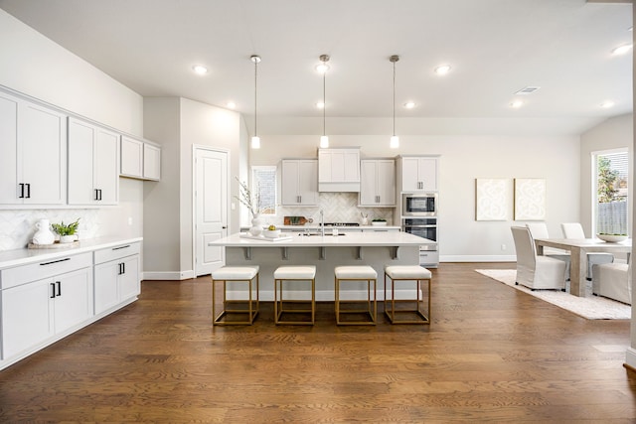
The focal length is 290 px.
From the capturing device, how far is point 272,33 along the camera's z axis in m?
3.17

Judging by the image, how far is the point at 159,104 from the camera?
16.5ft

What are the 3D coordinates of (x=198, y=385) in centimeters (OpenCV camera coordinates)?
(-85, 124, 209)

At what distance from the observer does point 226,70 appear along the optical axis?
160 inches

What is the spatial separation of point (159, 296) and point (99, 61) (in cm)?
325

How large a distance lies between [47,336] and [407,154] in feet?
20.1

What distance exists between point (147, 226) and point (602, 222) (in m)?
9.27

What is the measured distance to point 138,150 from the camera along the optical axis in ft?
14.5

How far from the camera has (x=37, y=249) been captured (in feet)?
9.45

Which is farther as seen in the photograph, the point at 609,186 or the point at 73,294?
the point at 609,186

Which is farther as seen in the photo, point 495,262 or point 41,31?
point 495,262

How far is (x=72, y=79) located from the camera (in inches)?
143

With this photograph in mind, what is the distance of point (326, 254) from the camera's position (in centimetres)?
388

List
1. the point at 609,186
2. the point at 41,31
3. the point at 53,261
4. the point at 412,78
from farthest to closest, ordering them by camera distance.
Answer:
the point at 609,186 > the point at 412,78 > the point at 41,31 > the point at 53,261

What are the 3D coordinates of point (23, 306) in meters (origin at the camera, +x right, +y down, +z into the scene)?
(-2.43, 0.78, 2.41)

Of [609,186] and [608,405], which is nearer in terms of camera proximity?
[608,405]

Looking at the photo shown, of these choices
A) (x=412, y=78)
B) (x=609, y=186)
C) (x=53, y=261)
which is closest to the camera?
(x=53, y=261)

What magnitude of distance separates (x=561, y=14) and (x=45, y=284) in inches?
215

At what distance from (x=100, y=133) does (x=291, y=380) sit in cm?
367

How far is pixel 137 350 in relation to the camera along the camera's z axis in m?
2.60

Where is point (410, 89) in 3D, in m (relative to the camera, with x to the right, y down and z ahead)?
(1.52, -2.00, 4.78)

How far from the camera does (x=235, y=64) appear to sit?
387 centimetres

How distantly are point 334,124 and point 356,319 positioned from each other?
14.4ft
